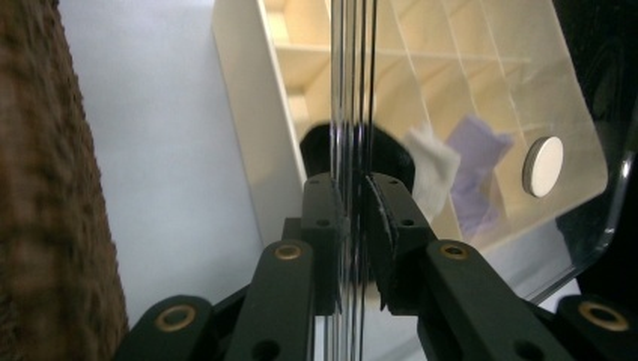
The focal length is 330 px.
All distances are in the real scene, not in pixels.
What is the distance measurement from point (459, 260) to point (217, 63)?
18.3cm

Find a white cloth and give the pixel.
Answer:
(432,169)

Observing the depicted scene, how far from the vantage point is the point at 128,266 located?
0.510 ft

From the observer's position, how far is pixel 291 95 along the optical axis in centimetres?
21.6

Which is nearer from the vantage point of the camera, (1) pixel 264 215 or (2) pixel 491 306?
(2) pixel 491 306

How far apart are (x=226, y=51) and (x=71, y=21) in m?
0.076

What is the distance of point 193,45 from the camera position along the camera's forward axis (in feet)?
0.636

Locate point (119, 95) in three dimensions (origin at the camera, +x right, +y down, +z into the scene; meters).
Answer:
(-0.103, -0.044, 0.168)

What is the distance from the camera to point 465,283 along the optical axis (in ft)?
0.203

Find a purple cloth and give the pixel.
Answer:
(473, 167)

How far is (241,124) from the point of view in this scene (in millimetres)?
180

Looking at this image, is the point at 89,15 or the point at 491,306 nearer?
the point at 491,306

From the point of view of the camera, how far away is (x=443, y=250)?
2.82 inches

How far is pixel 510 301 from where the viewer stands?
57mm

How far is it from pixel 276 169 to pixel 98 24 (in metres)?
0.127

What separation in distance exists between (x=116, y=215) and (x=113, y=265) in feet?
0.085

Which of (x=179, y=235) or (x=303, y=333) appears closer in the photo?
(x=303, y=333)

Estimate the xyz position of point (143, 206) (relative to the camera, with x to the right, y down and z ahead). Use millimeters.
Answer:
(-88, 14, 164)

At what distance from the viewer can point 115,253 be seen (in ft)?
0.500
